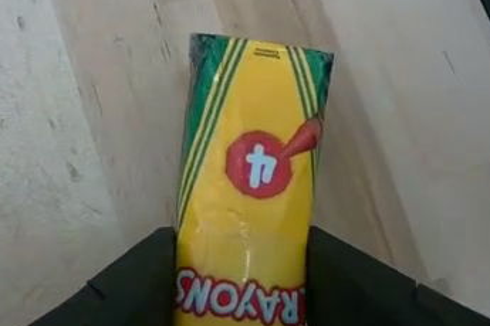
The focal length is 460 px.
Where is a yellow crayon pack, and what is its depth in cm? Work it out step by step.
Location: (260, 80)
Edge pixels: (176, 222), (307, 233)
Size in the image = sqrt((307 - 176)^2 + (233 - 222)^2) = 131 px
Physical size: about 2.8 cm
Distance from the camera = focal length * physical size / size in the image = 460 * 2.8 / 131 = 9.8 cm
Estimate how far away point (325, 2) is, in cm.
14.4
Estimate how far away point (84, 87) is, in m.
0.118
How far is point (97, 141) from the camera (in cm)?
11.6
